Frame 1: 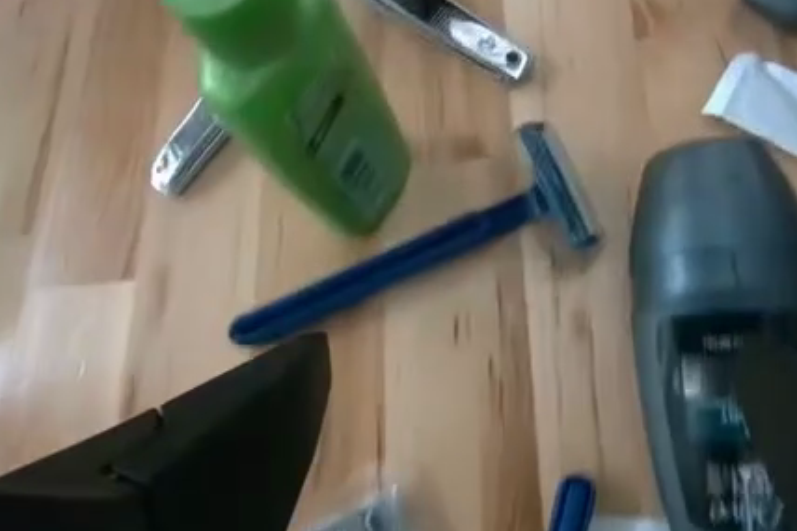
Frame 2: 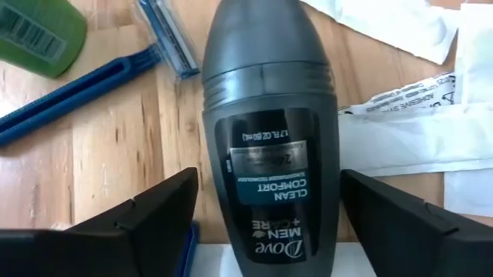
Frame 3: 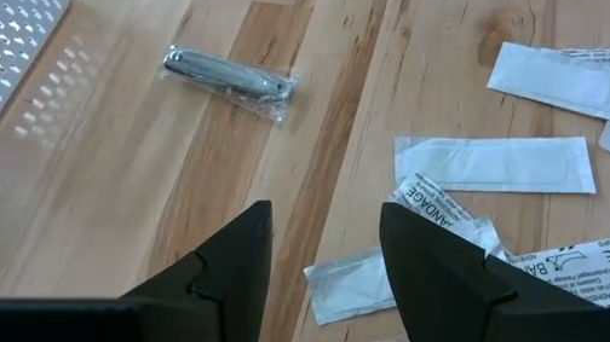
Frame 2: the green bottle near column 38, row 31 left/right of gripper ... left
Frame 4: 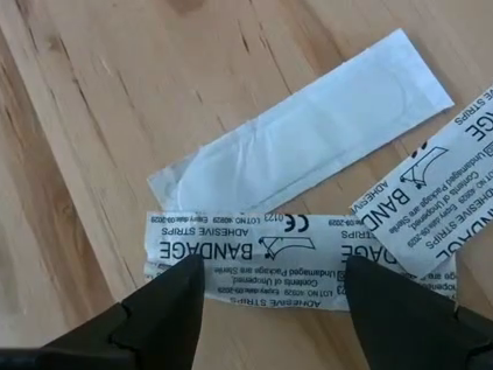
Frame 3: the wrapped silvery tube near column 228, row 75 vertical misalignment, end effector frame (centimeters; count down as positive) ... -2.3
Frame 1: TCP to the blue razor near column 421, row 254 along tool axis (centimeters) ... 8.0
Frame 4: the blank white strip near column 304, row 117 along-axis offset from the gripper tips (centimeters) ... 2.4
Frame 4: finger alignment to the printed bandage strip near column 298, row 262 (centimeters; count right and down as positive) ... (0.6, -0.4)
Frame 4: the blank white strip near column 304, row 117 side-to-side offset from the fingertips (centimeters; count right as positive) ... 0.9
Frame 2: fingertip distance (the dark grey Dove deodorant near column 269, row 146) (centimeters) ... 3.8
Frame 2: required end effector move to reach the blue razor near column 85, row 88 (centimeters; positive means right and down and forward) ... (-8.6, -3.9, 2.0)
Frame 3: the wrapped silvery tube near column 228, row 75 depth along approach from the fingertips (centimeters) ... 13.4
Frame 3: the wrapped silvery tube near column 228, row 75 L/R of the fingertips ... left
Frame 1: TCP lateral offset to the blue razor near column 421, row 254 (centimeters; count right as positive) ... -2.9
